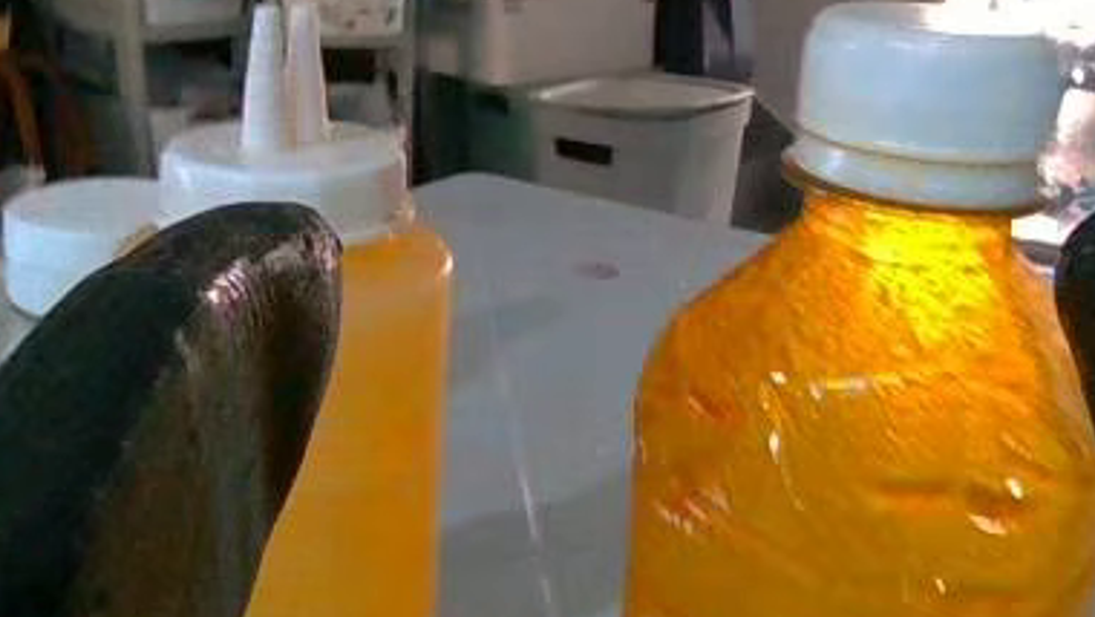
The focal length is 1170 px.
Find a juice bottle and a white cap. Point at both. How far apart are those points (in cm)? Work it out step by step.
Juice bottle: at (868, 534), depth ~ 12.5 cm
White cap: at (926, 108), depth ~ 12.4 cm
Difference across the image ~ 4.6 cm
Depth difference = 12.5 - 12.4 = 0.1 cm
Straight-line distance = sqrt(difference across the image**2 + depth difference**2) = sqrt(4.6**2 + 0.1**2) = 4.6 cm
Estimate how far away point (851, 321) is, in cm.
12.8
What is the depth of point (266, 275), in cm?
8.6
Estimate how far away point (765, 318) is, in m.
0.135
